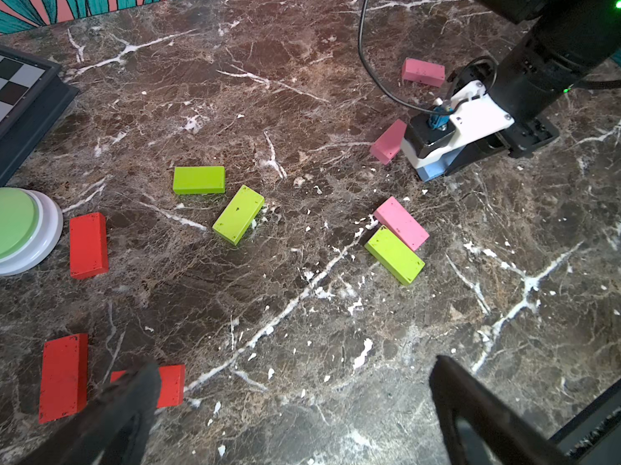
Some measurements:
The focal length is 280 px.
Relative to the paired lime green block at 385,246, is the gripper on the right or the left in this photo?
left
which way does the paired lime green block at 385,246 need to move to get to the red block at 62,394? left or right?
left
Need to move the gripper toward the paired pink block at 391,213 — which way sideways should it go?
right
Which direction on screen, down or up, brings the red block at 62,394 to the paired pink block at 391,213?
up
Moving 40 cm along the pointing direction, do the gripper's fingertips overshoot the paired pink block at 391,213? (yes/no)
yes
